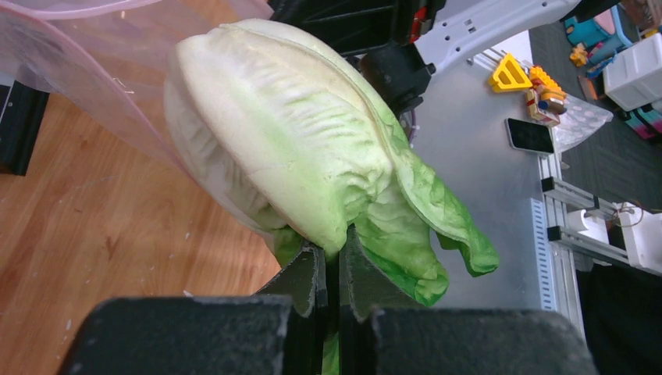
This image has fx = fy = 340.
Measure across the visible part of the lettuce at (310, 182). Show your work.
True span ~ 7.0 cm
Edges: (261, 231), (387, 106)
Span in pixels = sqrt((387 - 261)**2 + (231 - 106)**2) = 177 px
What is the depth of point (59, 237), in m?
0.318
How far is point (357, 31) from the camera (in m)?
0.182
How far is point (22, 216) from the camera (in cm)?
30.9
